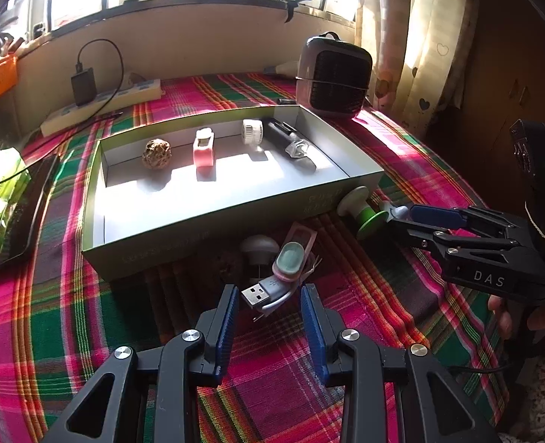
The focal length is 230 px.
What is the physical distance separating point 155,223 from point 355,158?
0.193 meters

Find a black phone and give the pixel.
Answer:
(21, 217)

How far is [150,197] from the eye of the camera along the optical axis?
7.00 inches

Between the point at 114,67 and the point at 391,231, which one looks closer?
the point at 391,231

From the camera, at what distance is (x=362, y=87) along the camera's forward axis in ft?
0.988

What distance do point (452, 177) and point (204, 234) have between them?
1.324 ft

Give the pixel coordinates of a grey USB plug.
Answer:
(260, 296)

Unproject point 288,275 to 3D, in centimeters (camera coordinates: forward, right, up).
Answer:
(12.9, 0.9, -3.1)

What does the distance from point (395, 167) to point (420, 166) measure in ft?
0.221

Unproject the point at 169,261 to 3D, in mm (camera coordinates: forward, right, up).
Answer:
(143, -69, -26)

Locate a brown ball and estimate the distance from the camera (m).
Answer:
[157, 154], 0.186 m

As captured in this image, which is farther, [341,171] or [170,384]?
[341,171]

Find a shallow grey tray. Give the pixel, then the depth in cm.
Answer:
(232, 206), 13.5 cm

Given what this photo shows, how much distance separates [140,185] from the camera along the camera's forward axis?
7.30 inches

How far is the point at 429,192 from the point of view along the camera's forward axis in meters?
0.254

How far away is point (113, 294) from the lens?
0.398 ft

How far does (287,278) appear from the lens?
0.129 m

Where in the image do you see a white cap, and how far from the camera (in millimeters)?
(252, 131), 230 millimeters

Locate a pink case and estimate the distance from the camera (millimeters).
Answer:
(294,255), 138 millimeters

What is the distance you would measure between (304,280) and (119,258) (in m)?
0.120

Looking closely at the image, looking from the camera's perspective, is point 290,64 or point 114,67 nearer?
point 114,67

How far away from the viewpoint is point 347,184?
0.586ft

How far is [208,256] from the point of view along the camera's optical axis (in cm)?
12.9
